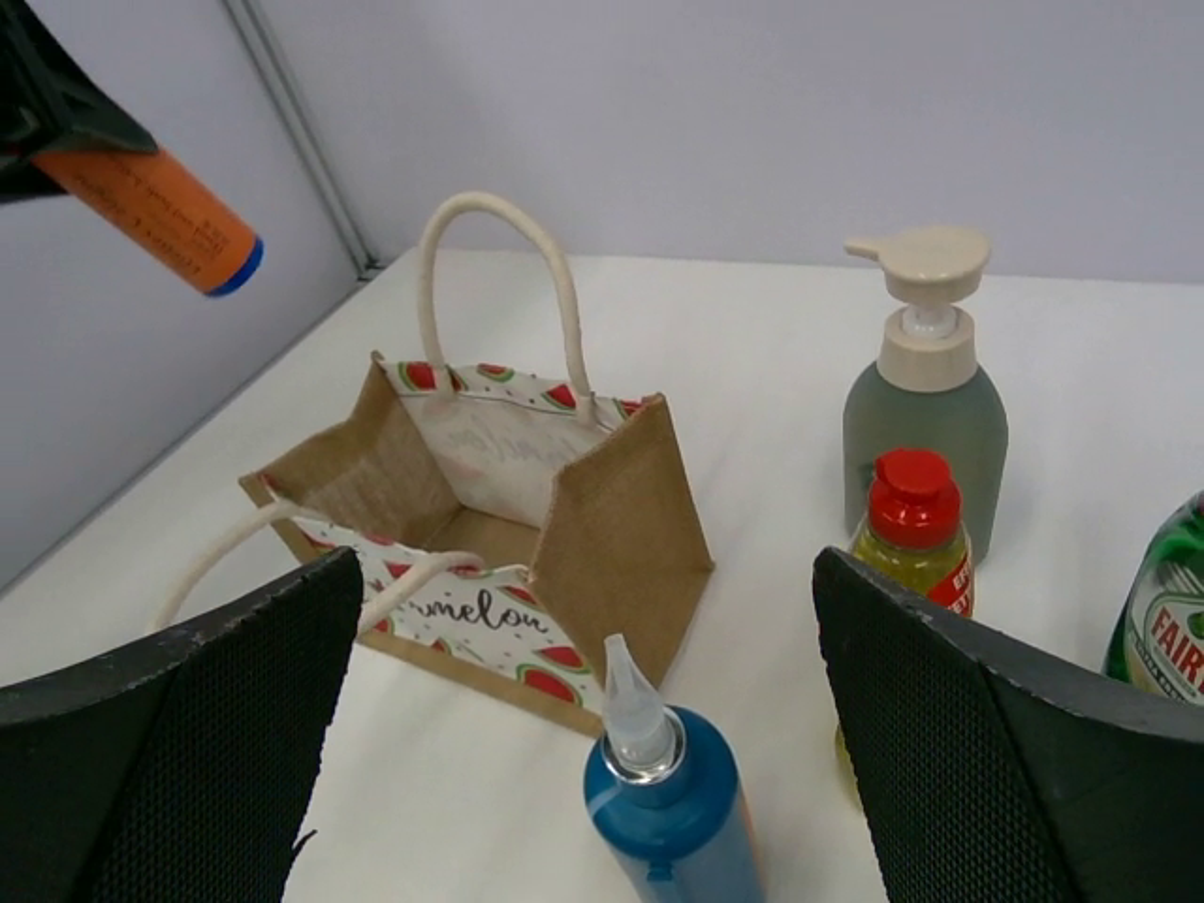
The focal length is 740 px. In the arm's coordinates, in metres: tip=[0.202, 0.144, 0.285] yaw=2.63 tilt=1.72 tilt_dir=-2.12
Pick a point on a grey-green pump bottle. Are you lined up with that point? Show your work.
Grey-green pump bottle: pixel (926, 396)
Spot straight below the gripper: (687, 844)
Offset right in the picture ≈ 0.140 m
Offset up in the picture ≈ 0.194 m
Picture right, in the arm's axes = (cos(yaw), sin(yaw)) = (cos(2.63), sin(2.63)) = (-0.872, 0.490)
Picture up, in the arm's axes = (-sin(yaw), cos(yaw)) = (-0.490, -0.872)
Move = offset right × picture right + offset up × picture up = 0.140 × (-0.872, 0.490) + 0.194 × (-0.490, -0.872) = (-0.217, -0.101) m
New position = tip + move = (0.202, 0.144) + (-0.217, -0.101) = (-0.015, 0.043) m
Distance to move = √((-0.217)² + (-0.101)²) = 0.239 m
Lined up (within 0.02 m)? 0.239 ≥ 0.02, so no
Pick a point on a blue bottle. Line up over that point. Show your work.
Blue bottle: pixel (666, 807)
Spot straight below the gripper: (687, 844)
Offset right in the picture ≈ -0.005 m
Offset up in the picture ≈ 0.009 m
Picture right, in the arm's axes = (cos(yaw), sin(yaw)) = (cos(2.63), sin(2.63)) = (-0.872, 0.490)
Picture up, in the arm's axes = (-sin(yaw), cos(yaw)) = (-0.490, -0.872)
Move = offset right × picture right + offset up × picture up = -0.005 × (-0.872, 0.490) + 0.009 × (-0.490, -0.872) = (0.000, -0.010) m
New position = tip + move = (0.202, 0.144) + (0.000, -0.010) = (0.202, 0.134) m
Distance to move = √(0.000² + (-0.010)²) = 0.010 m
Lined up before the move (within 0.02 m)? 0.010 < 0.02, so yes
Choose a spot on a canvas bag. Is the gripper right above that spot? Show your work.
Canvas bag: pixel (486, 469)
Spot straight below the gripper: (687, 844)
Offset right in the picture ≈ -0.125 m
Offset up in the picture ≈ 0.291 m
Picture right, in the arm's axes = (cos(yaw), sin(yaw)) = (cos(2.63), sin(2.63)) = (-0.872, 0.490)
Picture up, in the arm's axes = (-sin(yaw), cos(yaw)) = (-0.490, -0.872)
Move = offset right × picture right + offset up × picture up = -0.125 × (-0.872, 0.490) + 0.291 × (-0.490, -0.872) = (-0.034, -0.315) m
New position = tip + move = (0.202, 0.144) + (-0.034, -0.315) = (0.168, -0.171) m
Distance to move = √((-0.034)² + (-0.315)²) = 0.317 m
Lined up (within 0.02 m)? 0.317 ≥ 0.02, so no
